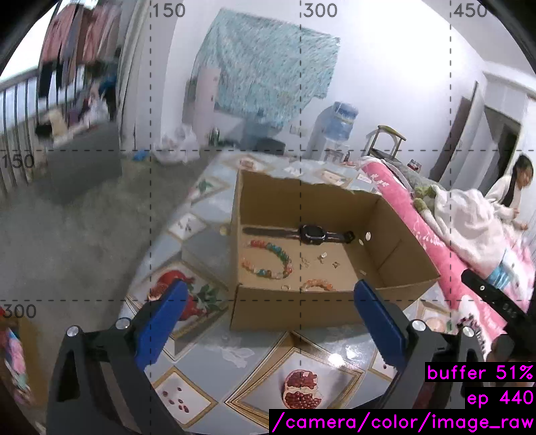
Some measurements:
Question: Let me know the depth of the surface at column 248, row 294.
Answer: 17 cm

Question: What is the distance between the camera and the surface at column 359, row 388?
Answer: 18 cm

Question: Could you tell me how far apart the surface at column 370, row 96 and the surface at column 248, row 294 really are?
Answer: 217 cm

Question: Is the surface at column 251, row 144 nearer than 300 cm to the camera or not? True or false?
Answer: true

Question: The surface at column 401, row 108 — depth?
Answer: 155 cm

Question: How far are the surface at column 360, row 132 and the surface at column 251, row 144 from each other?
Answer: 111 cm

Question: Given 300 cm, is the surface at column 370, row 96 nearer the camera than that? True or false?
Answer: true

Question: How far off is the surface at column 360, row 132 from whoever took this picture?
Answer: 180 cm

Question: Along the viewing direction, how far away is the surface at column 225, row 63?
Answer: 142 cm

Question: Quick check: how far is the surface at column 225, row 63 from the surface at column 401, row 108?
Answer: 180 cm

